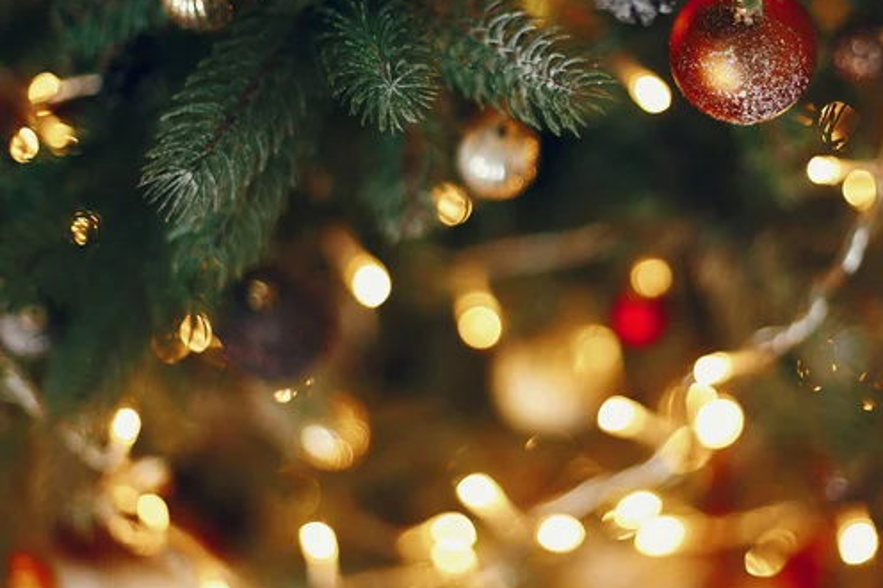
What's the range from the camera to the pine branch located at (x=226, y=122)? 48.3 cm
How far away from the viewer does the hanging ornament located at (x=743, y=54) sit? 49.2 cm
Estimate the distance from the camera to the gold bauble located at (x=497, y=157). 62.6 cm
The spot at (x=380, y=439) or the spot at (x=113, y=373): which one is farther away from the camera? the spot at (x=380, y=439)
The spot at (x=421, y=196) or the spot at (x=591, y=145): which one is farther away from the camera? the spot at (x=591, y=145)
